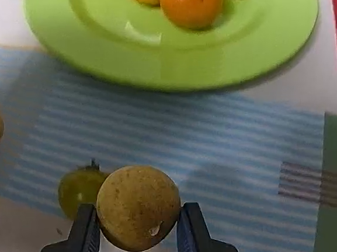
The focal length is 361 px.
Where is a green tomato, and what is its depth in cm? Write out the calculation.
Position in the image: (77, 190)
Edge pixels: (59, 204), (103, 172)
Size in the image = √((103 − 59)² + (204 − 172)²) = 54 px
True size ≈ 2.6 cm
Distance = focal length × true size ÷ size in the image = 361 × 2.6 ÷ 54 = 17.4 cm
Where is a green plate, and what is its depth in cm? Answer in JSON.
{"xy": [272, 48], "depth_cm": 20.8}
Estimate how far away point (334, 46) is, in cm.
22.9
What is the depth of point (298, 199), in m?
0.174
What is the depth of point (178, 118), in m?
0.205
